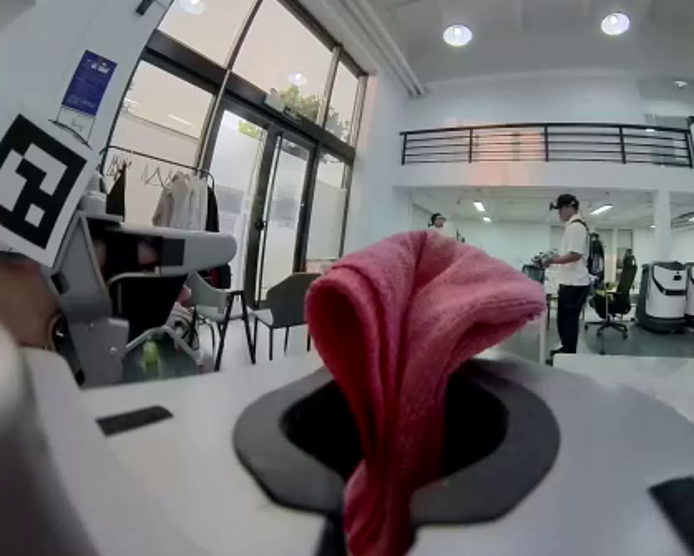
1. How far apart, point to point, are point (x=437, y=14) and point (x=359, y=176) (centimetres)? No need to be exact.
393 centimetres.
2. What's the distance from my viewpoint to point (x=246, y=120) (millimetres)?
2798 millimetres.
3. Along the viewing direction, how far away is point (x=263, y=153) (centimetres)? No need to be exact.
313 centimetres.
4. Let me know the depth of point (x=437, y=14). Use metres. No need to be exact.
3.07 metres.
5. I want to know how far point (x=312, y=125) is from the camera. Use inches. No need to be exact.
136 inches.
